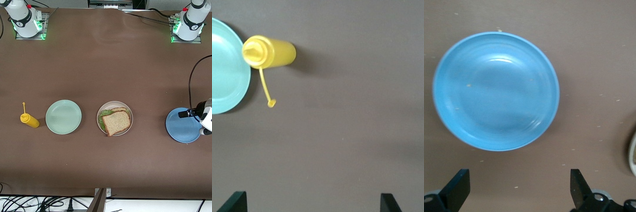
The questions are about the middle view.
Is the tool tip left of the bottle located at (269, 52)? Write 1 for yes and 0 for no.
0
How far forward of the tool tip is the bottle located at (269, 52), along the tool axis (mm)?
182 mm
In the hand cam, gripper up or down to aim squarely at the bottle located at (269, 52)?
Up
